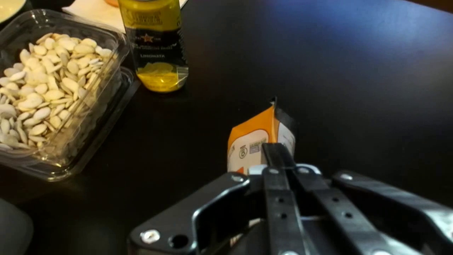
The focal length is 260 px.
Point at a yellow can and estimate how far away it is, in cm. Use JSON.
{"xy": [151, 16], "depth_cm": 25.3}
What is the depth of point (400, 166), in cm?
32.0
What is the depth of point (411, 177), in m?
0.312
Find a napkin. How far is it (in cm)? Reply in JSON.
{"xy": [101, 12], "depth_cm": 44.3}
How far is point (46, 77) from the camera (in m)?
0.303
